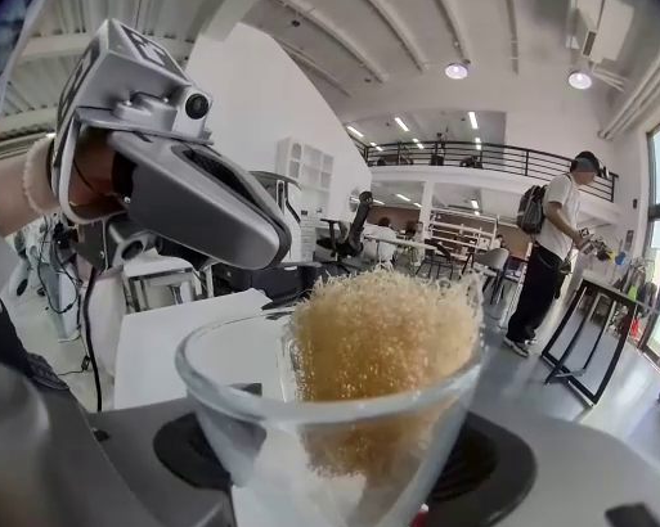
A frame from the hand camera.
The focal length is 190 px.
Operator: Estimate depth: the spot at <353, 165>.
a. 2.2 m b. 4.0 m
Robot: b. 4.0 m
Operator: quick q: the spot at <512, 341> farther from cam than the spot at <495, 366>?
a. No b. Yes
Robot: b. Yes
Operator: What's the difference between how far the spot at <324, 153> is and how far the spot at <247, 121> is from the camera?
a. 0.5 m b. 0.9 m
Robot: b. 0.9 m
